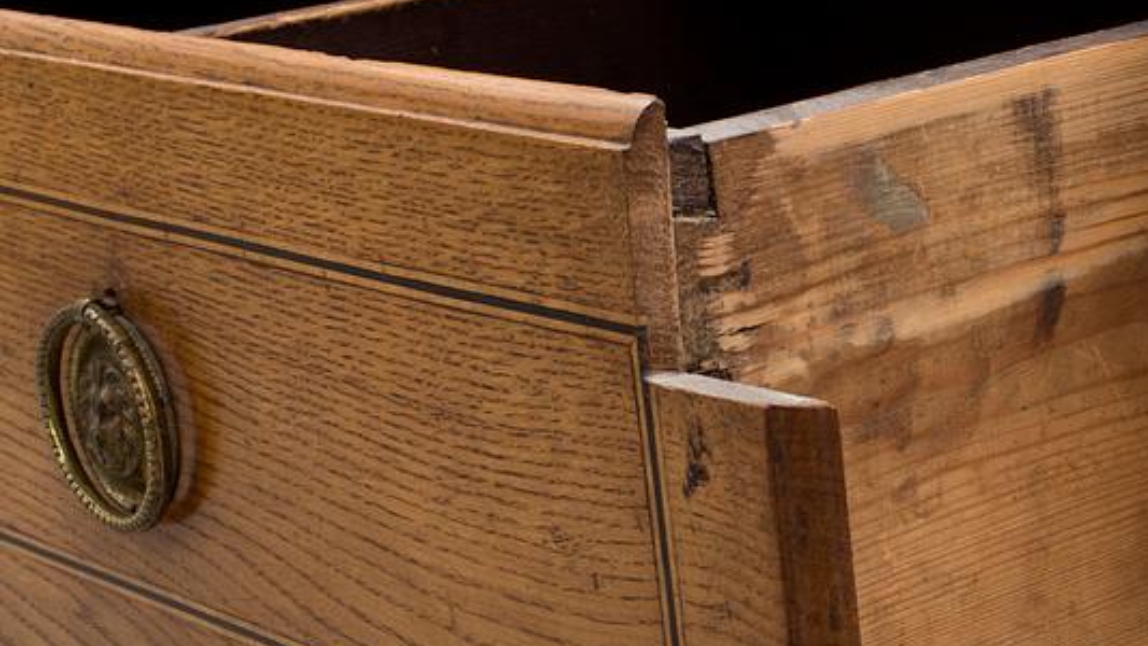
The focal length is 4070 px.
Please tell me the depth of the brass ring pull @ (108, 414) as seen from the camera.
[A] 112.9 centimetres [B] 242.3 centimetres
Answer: A
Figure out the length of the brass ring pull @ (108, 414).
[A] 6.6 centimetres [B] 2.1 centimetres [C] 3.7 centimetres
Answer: A
